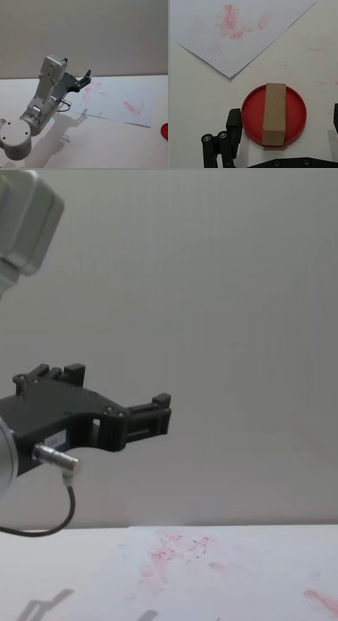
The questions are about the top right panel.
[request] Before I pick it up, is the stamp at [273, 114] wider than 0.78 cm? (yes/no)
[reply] Yes
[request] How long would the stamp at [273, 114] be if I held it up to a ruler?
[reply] Roughly 5.4 cm
